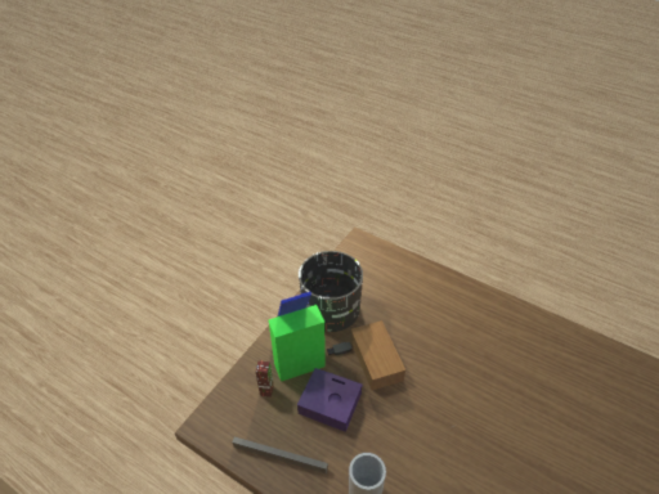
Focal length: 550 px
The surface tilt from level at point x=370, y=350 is 1°.
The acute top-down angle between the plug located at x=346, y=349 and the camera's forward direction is 74°.
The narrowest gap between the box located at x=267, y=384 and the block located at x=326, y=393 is 5.6 cm.
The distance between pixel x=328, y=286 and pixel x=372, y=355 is 20.2 cm.
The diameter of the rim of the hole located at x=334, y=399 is 2.3 cm.
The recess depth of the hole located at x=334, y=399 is 0.6 cm.
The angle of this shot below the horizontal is 46°.
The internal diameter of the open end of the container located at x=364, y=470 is 4.5 cm.
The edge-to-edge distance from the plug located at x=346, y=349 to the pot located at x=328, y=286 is 3.3 cm.
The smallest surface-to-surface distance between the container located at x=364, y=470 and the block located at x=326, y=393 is 7.7 cm.
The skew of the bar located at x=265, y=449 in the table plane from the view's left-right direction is 16°.
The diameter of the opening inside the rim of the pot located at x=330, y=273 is 11.4 cm.
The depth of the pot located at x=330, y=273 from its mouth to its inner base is 9.6 cm.
